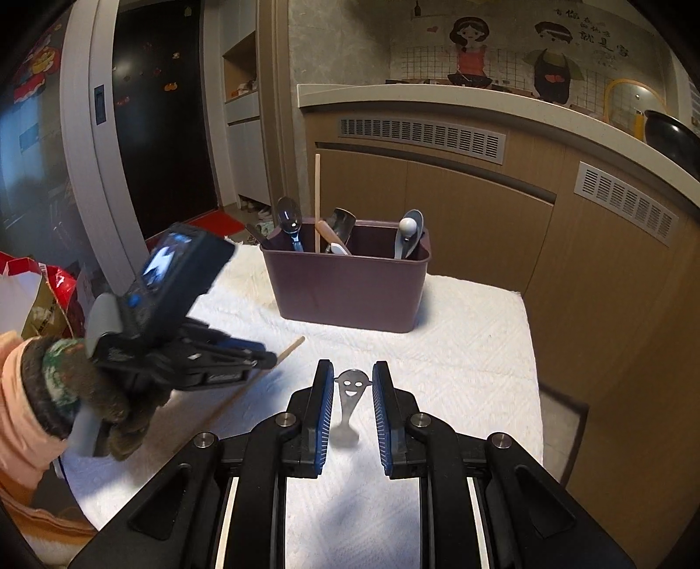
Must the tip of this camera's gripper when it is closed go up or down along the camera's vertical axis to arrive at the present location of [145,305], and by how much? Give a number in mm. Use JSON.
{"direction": "up", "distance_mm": 31}

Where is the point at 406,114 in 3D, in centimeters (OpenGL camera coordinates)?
(16.0, 52.8, -63.8)

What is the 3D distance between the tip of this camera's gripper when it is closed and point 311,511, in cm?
15.0

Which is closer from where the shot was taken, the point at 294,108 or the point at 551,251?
the point at 551,251

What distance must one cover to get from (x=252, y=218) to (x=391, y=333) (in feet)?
6.421

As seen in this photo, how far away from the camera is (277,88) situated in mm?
774

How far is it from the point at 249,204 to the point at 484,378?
2.272 metres

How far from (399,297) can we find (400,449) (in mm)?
231

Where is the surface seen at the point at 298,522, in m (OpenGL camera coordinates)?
(-0.043, -0.185, -0.160)

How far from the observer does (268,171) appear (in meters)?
1.071

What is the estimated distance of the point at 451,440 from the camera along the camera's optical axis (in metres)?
0.069

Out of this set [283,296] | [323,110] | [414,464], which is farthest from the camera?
[323,110]

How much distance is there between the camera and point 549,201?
1.587 feet

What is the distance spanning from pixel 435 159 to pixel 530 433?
696 mm

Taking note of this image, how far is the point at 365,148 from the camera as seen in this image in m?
0.812

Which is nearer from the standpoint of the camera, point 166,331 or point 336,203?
point 166,331

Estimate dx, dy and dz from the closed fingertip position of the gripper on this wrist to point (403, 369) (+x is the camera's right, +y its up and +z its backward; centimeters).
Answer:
(5.6, -4.2, -15.5)

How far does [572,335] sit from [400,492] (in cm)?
70.2

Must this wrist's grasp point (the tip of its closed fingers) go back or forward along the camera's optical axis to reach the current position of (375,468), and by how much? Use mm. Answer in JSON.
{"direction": "forward", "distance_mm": 73}

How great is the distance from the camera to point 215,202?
2.156m

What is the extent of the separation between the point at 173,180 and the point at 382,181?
1.969 meters

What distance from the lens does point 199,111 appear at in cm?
159.4

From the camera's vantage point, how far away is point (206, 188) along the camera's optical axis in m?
2.029

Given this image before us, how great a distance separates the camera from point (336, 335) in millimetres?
328

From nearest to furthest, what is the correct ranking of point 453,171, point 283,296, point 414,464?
point 414,464 → point 283,296 → point 453,171

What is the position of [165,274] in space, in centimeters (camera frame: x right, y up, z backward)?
(-11.7, 1.4, -14.1)

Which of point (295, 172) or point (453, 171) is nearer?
point (453, 171)
